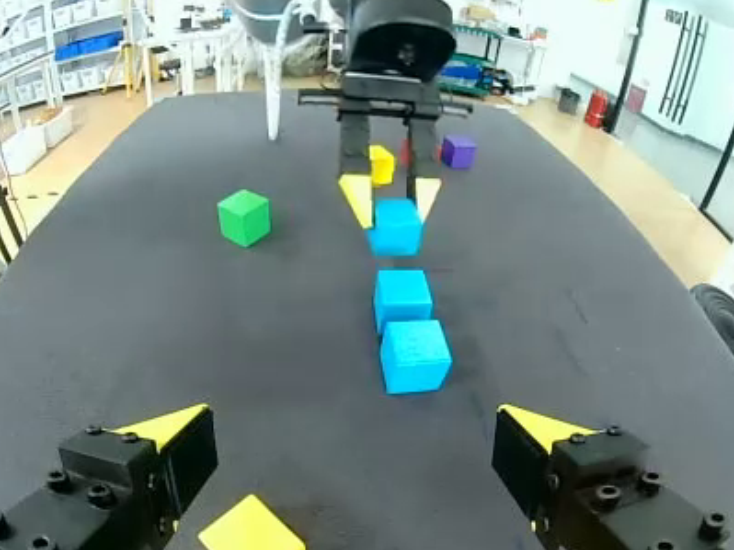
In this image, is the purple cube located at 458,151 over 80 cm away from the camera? no
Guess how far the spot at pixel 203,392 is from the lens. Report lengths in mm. The spot at pixel 203,392 sits about 196 mm away.
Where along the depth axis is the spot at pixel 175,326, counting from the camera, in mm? About 228 mm from the camera.
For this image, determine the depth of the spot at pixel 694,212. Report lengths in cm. Close to 250.0 cm.
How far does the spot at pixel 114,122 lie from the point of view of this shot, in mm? The spot at pixel 114,122 sits about 2586 mm away.
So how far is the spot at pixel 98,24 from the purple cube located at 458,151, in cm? Close to 482.9 cm.
